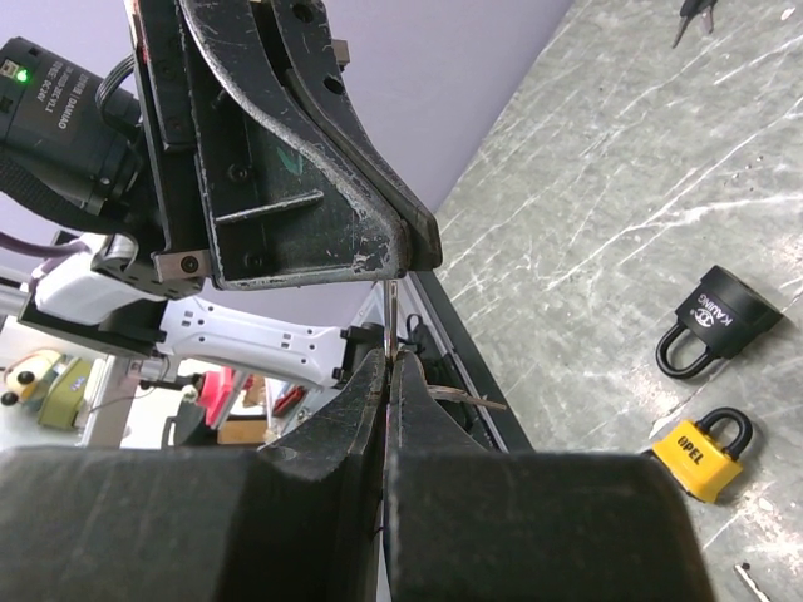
Query: How many inches is the yellow lock from the camera along each axis? The axes are x right, y down, z forward; give signed x, y, z.
Result: (7.8, 4.5, 13.1)
Query: Please provide the camera-relative position of the black padlock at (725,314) as an (x, y, z) triple in inches, using the convention x right, y down, z forward.
Result: (8.9, 0.4, 13.8)
